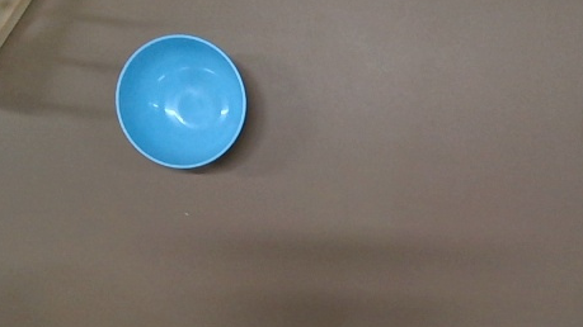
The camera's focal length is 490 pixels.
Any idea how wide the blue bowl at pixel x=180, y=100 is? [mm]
132

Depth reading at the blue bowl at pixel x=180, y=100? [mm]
537

